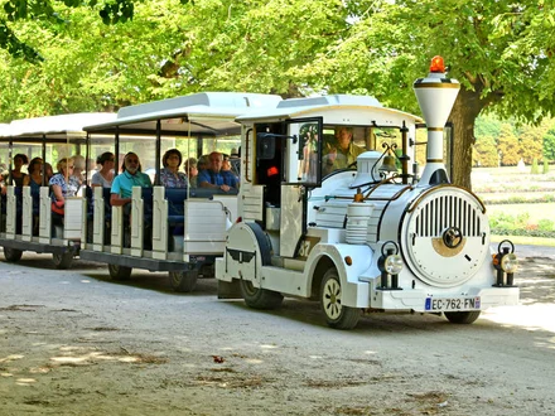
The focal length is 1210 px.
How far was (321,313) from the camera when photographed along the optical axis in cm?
1520

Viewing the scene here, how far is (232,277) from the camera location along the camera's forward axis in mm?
15821

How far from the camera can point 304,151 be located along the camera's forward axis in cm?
1452

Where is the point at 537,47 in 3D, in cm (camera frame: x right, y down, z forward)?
(451, -278, 2104)

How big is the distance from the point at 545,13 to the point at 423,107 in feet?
19.7

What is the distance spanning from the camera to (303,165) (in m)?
14.5

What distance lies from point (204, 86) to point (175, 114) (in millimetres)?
12841

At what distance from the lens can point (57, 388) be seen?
9245 millimetres

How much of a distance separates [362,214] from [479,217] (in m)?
1.29

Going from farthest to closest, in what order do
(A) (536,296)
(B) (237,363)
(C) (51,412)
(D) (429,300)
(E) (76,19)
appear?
(E) (76,19) > (A) (536,296) > (D) (429,300) > (B) (237,363) > (C) (51,412)

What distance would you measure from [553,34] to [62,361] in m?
11.6

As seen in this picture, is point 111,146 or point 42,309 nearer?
point 42,309

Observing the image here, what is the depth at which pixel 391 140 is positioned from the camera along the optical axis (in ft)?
50.0

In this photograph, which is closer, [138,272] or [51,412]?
[51,412]

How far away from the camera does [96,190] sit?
807 inches

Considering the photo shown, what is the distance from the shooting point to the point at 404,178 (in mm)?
14207

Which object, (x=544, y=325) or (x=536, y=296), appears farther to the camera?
(x=536, y=296)

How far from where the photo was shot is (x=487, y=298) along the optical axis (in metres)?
13.3

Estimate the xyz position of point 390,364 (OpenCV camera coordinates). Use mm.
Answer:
(996, 1386, 10698)

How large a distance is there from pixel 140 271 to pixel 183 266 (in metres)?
5.25

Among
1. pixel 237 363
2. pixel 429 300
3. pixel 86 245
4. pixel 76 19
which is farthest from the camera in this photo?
pixel 76 19

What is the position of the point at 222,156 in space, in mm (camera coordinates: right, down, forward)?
(-858, -799, 18872)

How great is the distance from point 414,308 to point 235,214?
530cm
